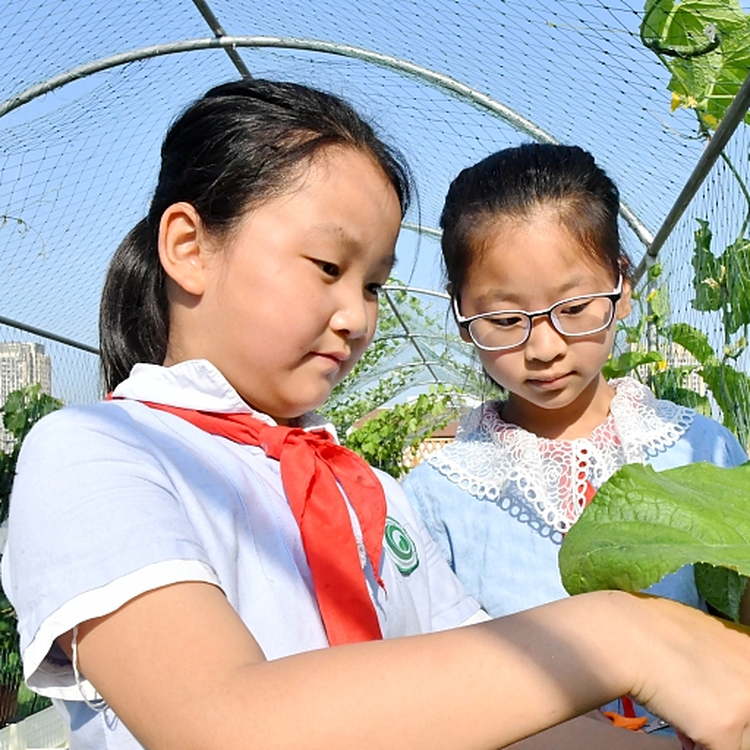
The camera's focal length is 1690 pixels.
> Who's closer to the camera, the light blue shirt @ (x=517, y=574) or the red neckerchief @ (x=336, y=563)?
red neckerchief
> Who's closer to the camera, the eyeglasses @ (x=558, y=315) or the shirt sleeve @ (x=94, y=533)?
shirt sleeve
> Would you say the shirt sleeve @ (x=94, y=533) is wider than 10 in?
no
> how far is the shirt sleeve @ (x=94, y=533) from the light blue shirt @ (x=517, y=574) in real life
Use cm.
56.3
